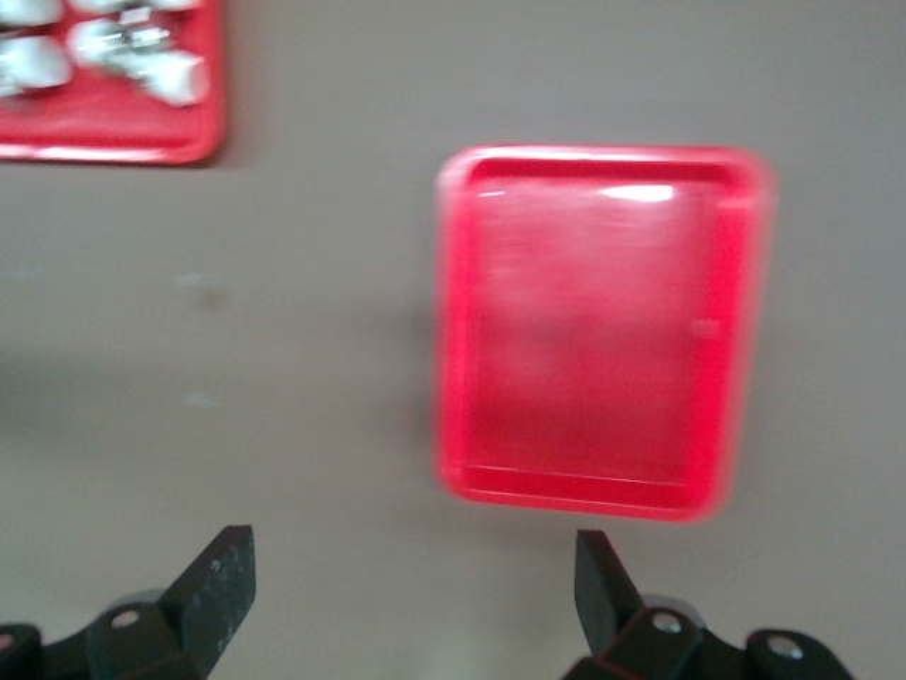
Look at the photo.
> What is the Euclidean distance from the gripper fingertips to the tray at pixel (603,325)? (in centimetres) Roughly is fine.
Distance is 39 centimetres.
